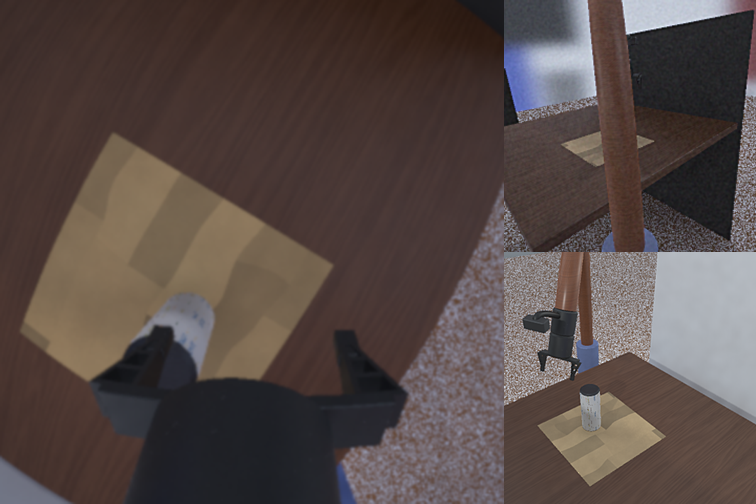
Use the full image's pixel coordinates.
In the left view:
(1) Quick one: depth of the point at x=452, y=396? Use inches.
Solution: From the lens, the point at x=452, y=396 is about 43.2 in away.
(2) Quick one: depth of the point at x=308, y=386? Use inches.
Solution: From the lens, the point at x=308, y=386 is about 14.3 in away.
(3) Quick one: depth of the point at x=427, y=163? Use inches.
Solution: From the lens, the point at x=427, y=163 is about 13.3 in away.
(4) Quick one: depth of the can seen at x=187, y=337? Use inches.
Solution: From the lens, the can seen at x=187, y=337 is about 9.3 in away.
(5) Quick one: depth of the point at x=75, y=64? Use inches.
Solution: From the lens, the point at x=75, y=64 is about 12.6 in away.
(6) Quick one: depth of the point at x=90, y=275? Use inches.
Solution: From the lens, the point at x=90, y=275 is about 13.6 in away.
